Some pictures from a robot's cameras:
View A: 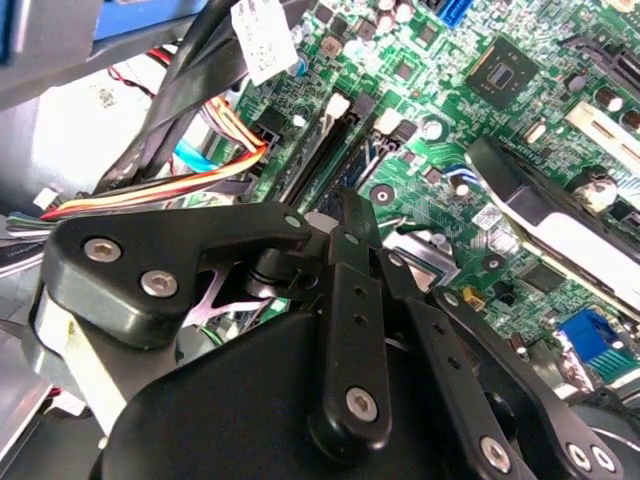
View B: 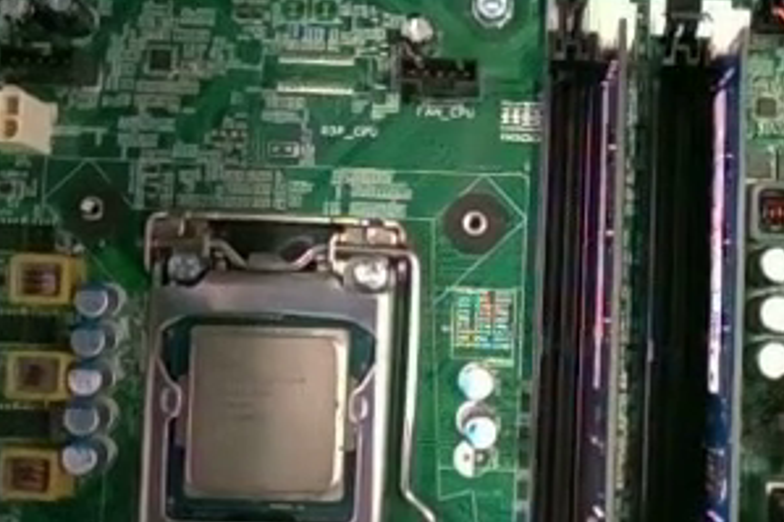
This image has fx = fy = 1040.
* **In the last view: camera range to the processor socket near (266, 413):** 19cm
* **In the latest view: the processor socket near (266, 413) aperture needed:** 3cm
